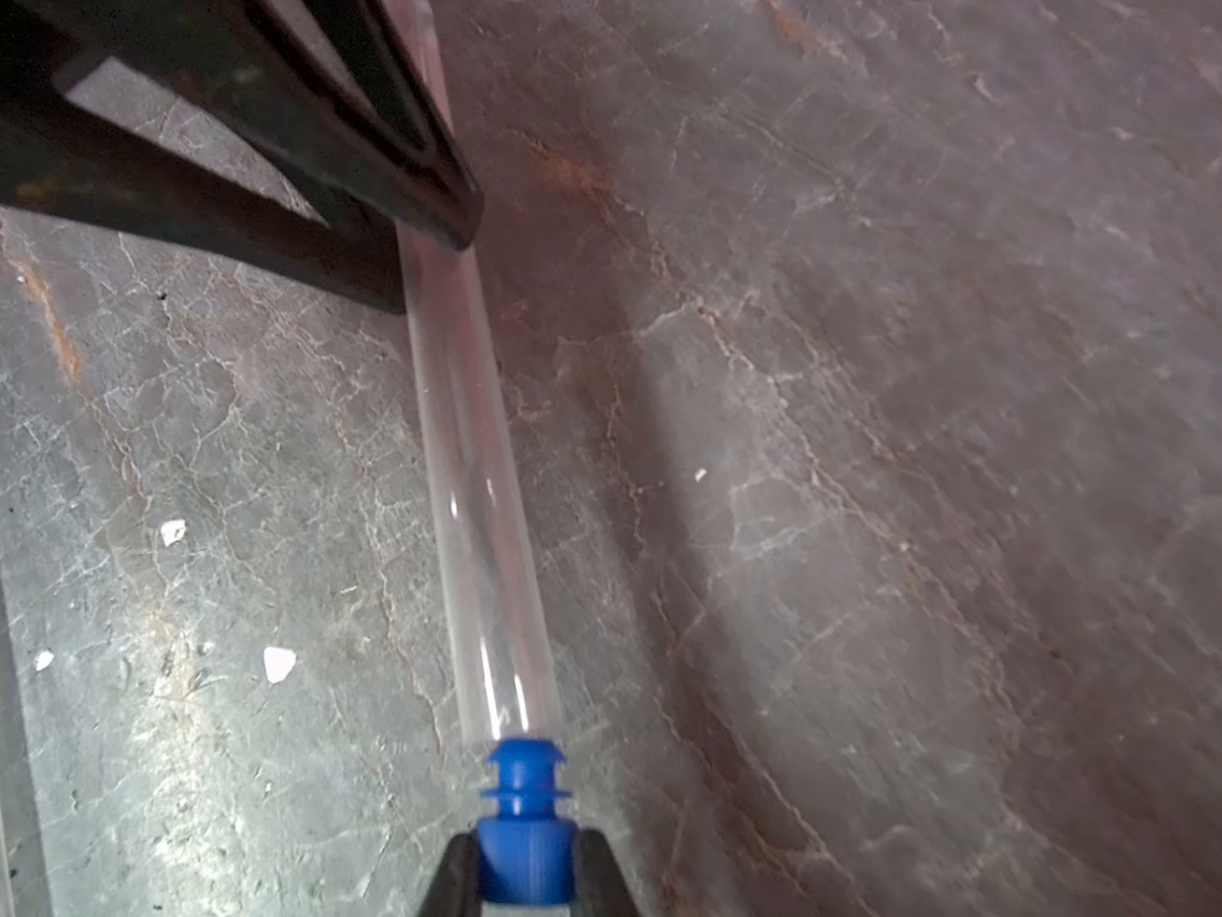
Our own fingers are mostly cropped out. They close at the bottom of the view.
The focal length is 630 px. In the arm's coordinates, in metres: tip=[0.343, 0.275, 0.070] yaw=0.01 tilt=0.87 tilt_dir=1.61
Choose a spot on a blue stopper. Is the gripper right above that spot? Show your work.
Blue stopper: at (523, 816)
Where the gripper would land: (522, 879)
Error right in the picture ≈ 0.000 m
Error up in the picture ≈ 0.008 m
Picture right, in the arm's axes = (cos(yaw), sin(yaw)) = (cos(0.01), sin(0.01)) = (1.000, 0.010)
Picture up, in the arm's axes = (-sin(yaw), cos(yaw)) = (-0.010, 1.000)
Move = error right × picture right + error up × picture up = 0.000 × (1.000, 0.010) + 0.008 × (-0.010, 1.000) = (0.000, 0.008) m
New position = tip + move = (0.343, 0.275) + (0.000, 0.008) = (0.343, 0.283) m
Length of the move = √(0.000² + 0.008²) = 0.008 m
Lined up (within 0.02 m)? 0.008 < 0.02, so yes
